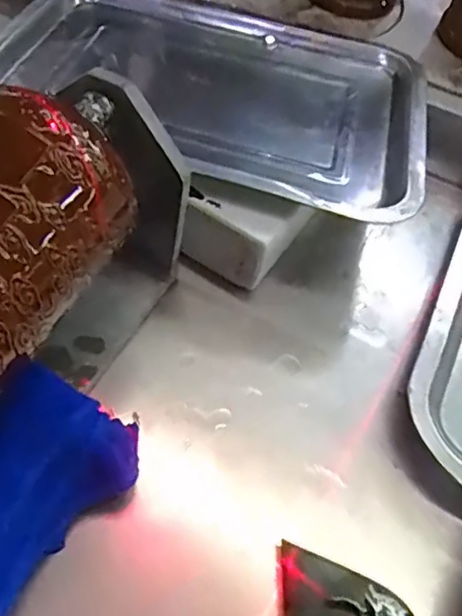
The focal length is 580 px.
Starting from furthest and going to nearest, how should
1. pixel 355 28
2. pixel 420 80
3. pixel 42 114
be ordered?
pixel 355 28 > pixel 420 80 > pixel 42 114

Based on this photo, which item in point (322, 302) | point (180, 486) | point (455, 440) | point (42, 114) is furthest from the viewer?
point (322, 302)

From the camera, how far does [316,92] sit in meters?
0.43

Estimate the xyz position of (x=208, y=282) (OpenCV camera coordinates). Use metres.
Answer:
(-0.014, -0.016, 0.364)

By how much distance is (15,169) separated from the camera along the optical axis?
207 millimetres

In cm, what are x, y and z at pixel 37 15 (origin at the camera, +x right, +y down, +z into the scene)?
(-14.3, -21.6, 39.5)

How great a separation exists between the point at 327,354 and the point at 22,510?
0.19 m

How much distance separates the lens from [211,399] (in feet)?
1.07

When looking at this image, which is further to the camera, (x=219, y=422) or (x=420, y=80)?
(x=420, y=80)

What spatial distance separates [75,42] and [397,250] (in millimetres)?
280

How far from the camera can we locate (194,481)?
30.5 centimetres

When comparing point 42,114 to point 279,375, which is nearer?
point 42,114

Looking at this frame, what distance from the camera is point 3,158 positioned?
0.678 feet

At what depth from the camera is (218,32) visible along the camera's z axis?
0.43 metres

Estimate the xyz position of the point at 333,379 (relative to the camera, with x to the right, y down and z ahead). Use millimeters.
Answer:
(58, 39, 345)

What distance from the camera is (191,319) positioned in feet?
1.16

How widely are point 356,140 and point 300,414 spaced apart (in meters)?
0.19

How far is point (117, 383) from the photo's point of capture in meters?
0.32

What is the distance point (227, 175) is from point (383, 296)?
132mm

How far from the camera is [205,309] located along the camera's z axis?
35.8 centimetres

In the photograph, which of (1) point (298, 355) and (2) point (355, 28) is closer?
(1) point (298, 355)

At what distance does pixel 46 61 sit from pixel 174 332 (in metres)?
0.23
